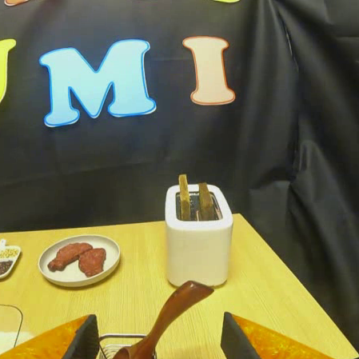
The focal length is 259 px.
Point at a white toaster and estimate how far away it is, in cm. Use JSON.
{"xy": [198, 245], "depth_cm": 45.1}
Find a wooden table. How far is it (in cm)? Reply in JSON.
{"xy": [268, 295], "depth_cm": 44.6}
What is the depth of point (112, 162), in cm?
82.4
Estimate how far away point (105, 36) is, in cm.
65.4
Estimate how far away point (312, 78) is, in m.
0.709
